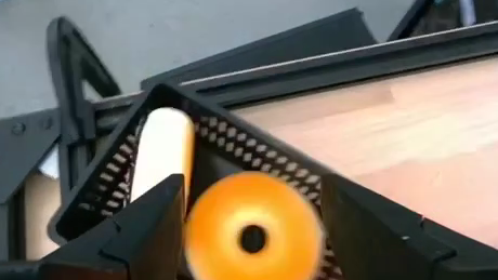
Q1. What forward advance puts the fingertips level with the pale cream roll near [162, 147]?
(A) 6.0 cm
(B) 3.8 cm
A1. A

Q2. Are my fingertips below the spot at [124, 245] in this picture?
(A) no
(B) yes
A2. A

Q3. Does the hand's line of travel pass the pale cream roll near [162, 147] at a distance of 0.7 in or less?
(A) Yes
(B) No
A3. B

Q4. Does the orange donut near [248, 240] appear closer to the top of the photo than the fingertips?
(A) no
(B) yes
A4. A

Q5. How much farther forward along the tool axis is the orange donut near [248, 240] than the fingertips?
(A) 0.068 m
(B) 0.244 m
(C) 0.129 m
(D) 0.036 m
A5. A

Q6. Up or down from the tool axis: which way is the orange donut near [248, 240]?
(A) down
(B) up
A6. A

